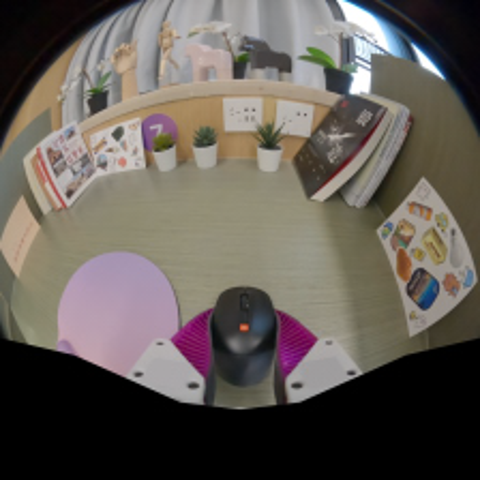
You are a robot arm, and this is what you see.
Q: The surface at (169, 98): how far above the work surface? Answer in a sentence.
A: The surface at (169, 98) is 18.3 cm above the work surface.
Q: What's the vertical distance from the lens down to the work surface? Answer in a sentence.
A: The camera is 20.7 cm above the work surface.
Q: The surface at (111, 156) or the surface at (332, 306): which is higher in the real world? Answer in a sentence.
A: Of the surface at (111, 156) and the surface at (332, 306), the surface at (111, 156) is higher.
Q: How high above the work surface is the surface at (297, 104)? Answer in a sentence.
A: Relative to the work surface, the height of the surface at (297, 104) is 16.1 cm.
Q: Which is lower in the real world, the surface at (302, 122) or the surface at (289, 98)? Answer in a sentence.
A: The one that's lower is the surface at (302, 122).
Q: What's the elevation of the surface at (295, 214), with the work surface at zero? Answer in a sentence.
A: Relative to the work surface, the height of the surface at (295, 214) is 0.0 cm.
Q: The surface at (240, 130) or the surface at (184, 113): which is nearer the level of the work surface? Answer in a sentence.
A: The one that's lower is the surface at (240, 130).
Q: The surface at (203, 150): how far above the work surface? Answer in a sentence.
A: Relative to the work surface, the height of the surface at (203, 150) is 5.0 cm.
